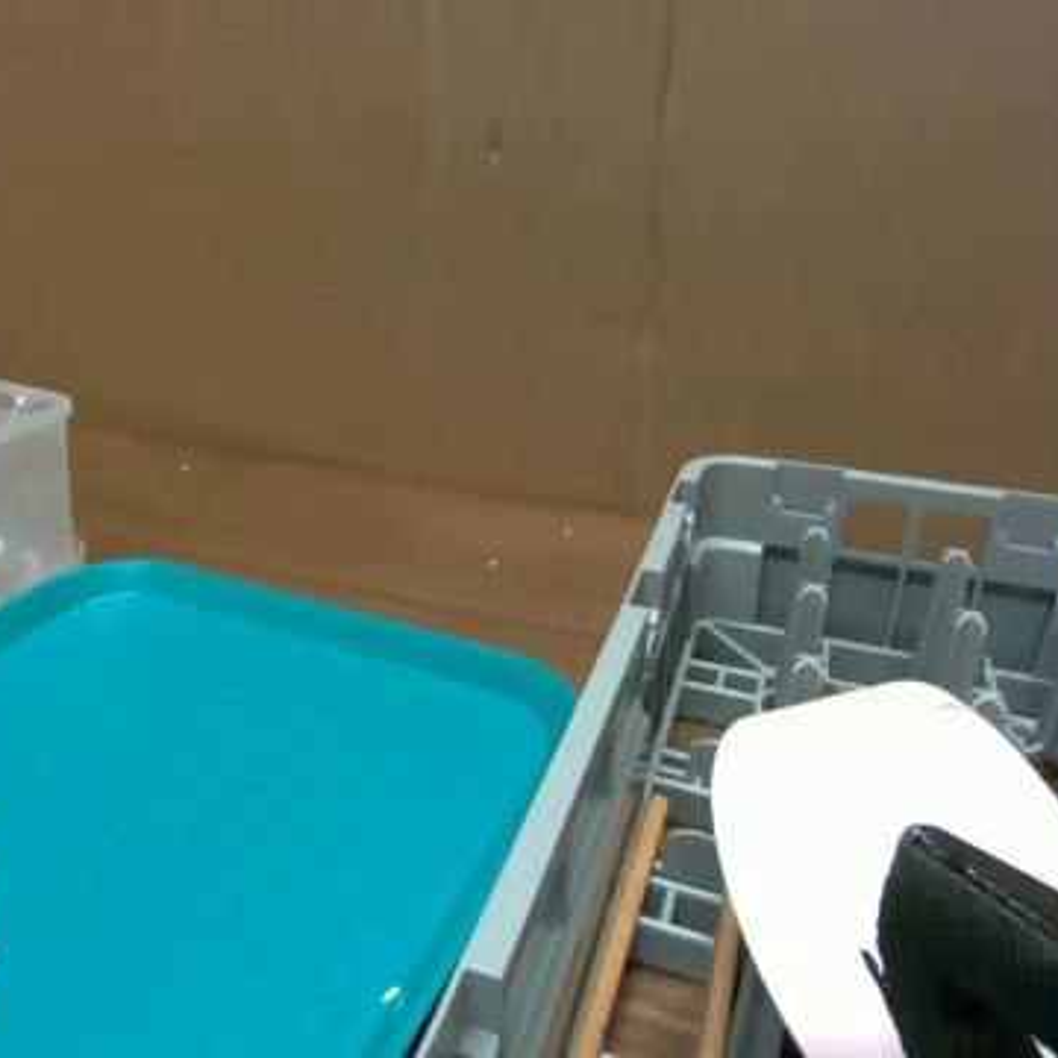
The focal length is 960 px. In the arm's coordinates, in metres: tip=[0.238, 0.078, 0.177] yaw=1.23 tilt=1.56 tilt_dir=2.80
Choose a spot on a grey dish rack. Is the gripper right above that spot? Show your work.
Grey dish rack: pixel (736, 645)
Where the gripper would land: below the picture
Error right in the picture ≈ 0.148 m
Error up in the picture ≈ 0.312 m
Picture right, in the arm's axes = (cos(yaw), sin(yaw)) = (cos(1.23), sin(1.23)) = (0.334, 0.942)
Picture up, in the arm's axes = (-sin(yaw), cos(yaw)) = (-0.942, 0.334)
Move = error right · picture right + error up · picture up = 0.148 · (0.334, 0.942) + 0.312 · (-0.942, 0.334) = (-0.244, 0.244) m
New position = tip + move = (0.238, 0.078) + (-0.244, 0.244) = (-0.006, 0.322) m
Length of the move = √((-0.244)² + 0.244²) = 0.345 m
Lined up (within 0.02 m)? 0.345 ≥ 0.02, so no
